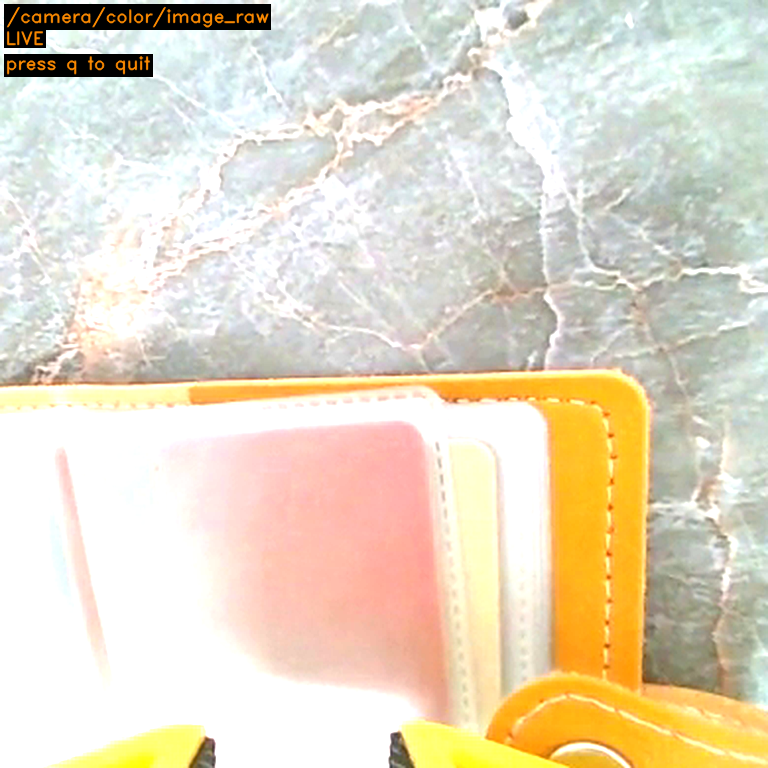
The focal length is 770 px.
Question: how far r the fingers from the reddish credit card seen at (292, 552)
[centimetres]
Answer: 2.5 centimeters

